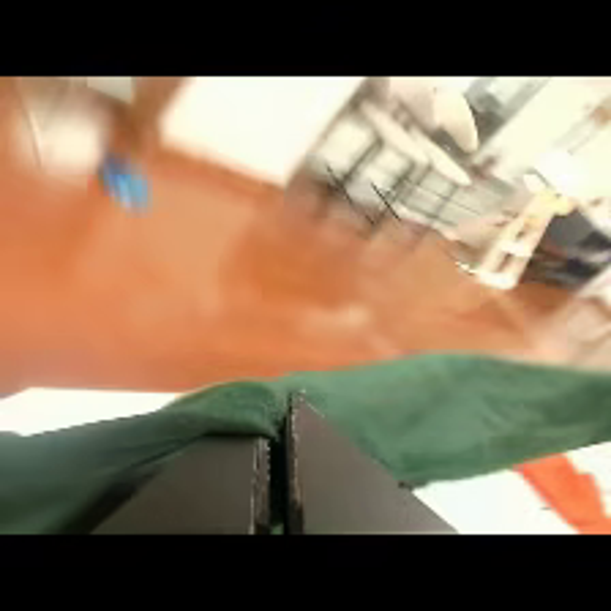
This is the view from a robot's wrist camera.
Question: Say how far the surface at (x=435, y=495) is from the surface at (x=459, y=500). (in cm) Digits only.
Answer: 6.1

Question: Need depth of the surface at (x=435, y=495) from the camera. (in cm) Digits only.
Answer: 109.6

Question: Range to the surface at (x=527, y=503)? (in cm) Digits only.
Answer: 127.0

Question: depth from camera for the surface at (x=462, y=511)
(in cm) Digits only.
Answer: 111.0

